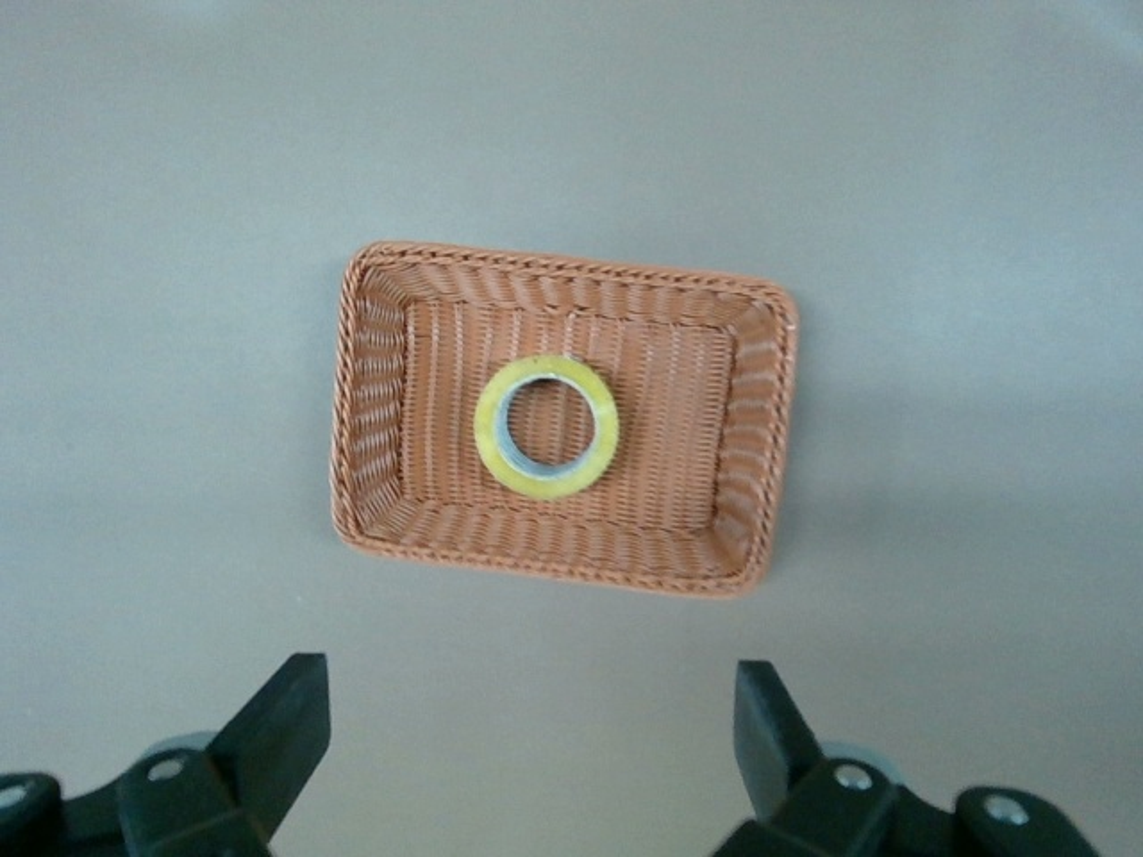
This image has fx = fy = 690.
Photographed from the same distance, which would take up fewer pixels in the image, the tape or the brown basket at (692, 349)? The tape.
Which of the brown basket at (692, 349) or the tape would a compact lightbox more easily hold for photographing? The tape.
